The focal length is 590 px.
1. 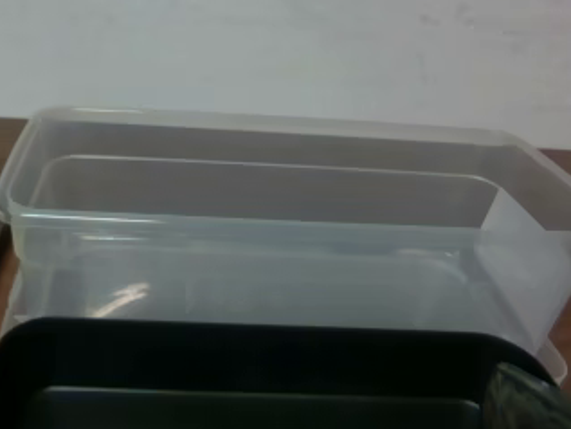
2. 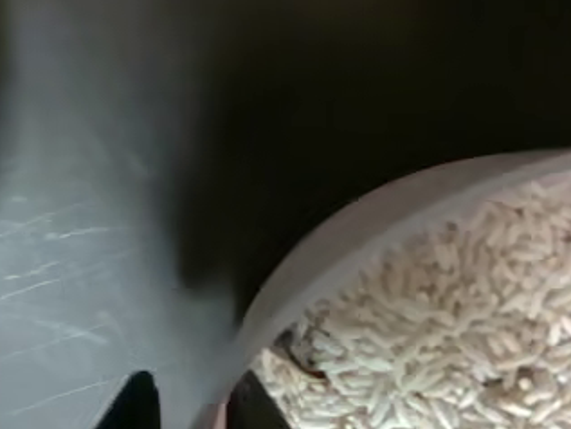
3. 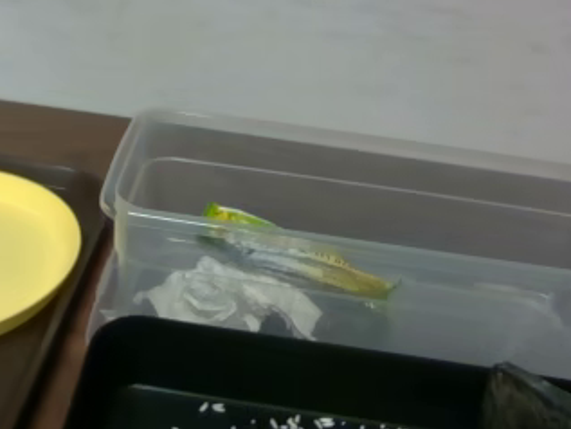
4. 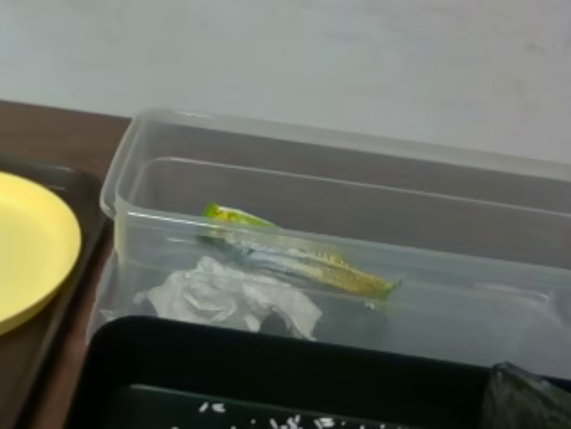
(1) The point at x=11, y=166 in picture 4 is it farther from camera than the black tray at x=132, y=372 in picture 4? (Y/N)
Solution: Y
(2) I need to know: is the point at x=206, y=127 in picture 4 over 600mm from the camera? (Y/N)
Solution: N
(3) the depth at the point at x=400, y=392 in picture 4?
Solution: 309mm
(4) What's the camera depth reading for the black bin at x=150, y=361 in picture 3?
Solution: 298mm
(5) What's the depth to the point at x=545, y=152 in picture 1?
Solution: 653mm
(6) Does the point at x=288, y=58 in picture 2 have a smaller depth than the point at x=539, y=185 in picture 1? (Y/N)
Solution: Y
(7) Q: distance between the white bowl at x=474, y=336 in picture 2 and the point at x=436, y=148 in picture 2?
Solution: 40mm
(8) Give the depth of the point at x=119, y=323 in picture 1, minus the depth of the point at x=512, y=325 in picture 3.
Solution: -74mm
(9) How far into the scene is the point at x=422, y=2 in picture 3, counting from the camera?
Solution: 554mm
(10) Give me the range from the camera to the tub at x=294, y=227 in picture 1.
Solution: 283mm
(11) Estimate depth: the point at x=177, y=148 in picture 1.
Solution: 376mm
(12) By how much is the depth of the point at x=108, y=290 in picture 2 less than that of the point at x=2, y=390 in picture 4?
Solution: 170mm
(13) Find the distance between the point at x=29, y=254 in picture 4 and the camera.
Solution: 365mm
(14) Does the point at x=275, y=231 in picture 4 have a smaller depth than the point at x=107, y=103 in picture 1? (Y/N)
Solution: Y
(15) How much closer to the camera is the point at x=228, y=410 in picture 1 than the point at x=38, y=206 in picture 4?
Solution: 106mm
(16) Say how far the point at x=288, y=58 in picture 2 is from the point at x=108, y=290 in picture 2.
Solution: 54mm
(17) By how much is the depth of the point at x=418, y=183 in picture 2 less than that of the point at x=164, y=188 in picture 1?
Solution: 275mm
